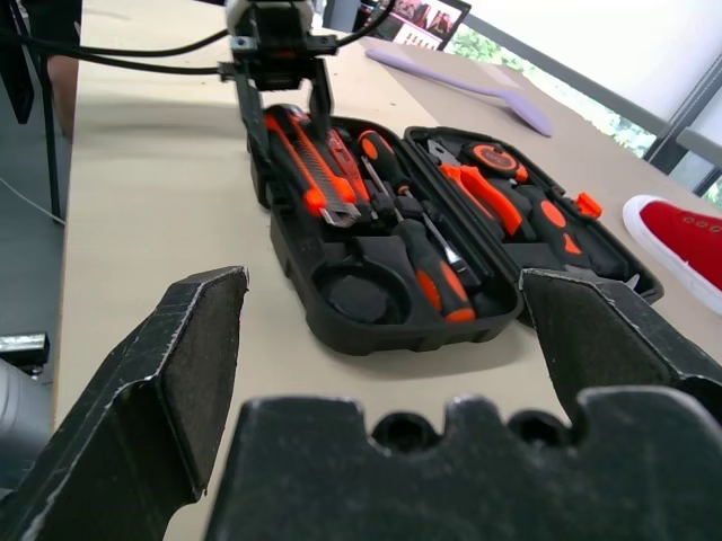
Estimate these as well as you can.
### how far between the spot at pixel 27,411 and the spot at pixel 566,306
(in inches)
Just about 18.7 inches.

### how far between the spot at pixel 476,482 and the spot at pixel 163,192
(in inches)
Just about 11.9 inches.

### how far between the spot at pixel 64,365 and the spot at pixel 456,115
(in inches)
Just about 20.7 inches.

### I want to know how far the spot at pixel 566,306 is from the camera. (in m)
The depth is 0.081 meters.

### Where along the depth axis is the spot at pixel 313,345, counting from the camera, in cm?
Maybe 24.0 centimeters.

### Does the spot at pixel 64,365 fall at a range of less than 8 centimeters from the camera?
no

